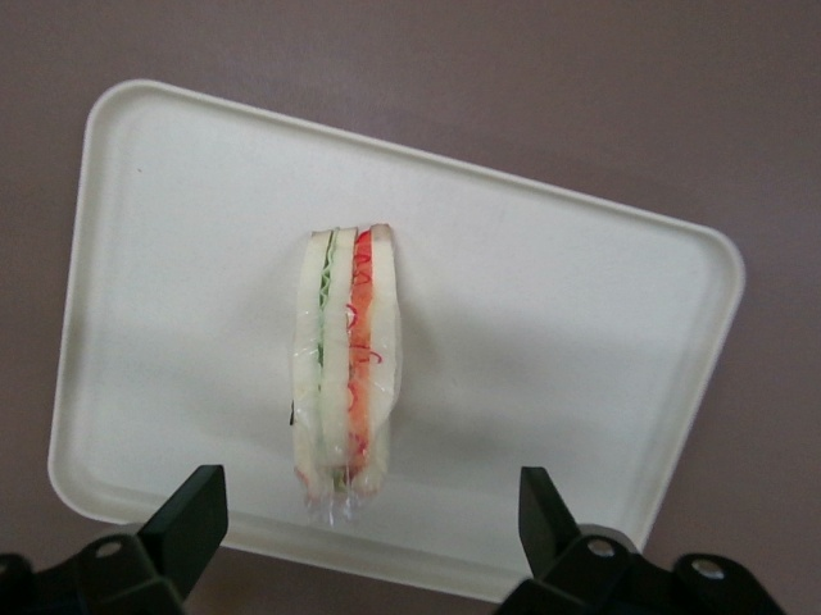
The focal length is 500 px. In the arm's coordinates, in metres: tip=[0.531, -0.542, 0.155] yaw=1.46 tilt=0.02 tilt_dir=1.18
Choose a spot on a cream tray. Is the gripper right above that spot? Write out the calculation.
Cream tray: pixel (539, 333)
Going straight down, the gripper lands at: (383, 407)
Gap right in the image ≈ 0.092 m
Gap up in the image ≈ 0.015 m
Image right, in the arm's axes = (cos(yaw), sin(yaw)) = (cos(1.46), sin(1.46)) = (0.111, 0.994)
Image up, in the arm's axes = (-sin(yaw), cos(yaw)) = (-0.994, 0.111)
Move = gap right × image right + gap up × image up = 0.092 × (0.111, 0.994) + 0.015 × (-0.994, 0.111) = (-0.005, 0.093) m
New position = tip + move = (0.531, -0.542) + (-0.005, 0.093) = (0.526, -0.449) m
Distance to move = √((-0.005)² + 0.093²) = 0.093 m
Lined up (within 0.02 m)? 0.093 ≥ 0.02, so no
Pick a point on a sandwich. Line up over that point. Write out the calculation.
Sandwich: pixel (347, 363)
Going straight down, the gripper lands at: (383, 407)
Gap right in the image ≈ -0.018 m
Gap up in the image ≈ 0.018 m
Image right, in the arm's axes = (cos(yaw), sin(yaw)) = (cos(1.46), sin(1.46)) = (0.111, 0.994)
Image up, in the arm's axes = (-sin(yaw), cos(yaw)) = (-0.994, 0.111)
Move = gap right × image right + gap up × image up = -0.018 × (0.111, 0.994) + 0.018 × (-0.994, 0.111) = (-0.020, -0.016) m
New position = tip + move = (0.531, -0.542) + (-0.020, -0.016) = (0.511, -0.558) m
Distance to move = √((-0.020)² + (-0.016)²) = 0.026 m
Lined up before moving (within 0.02 m)? 0.026 ≥ 0.02, so no
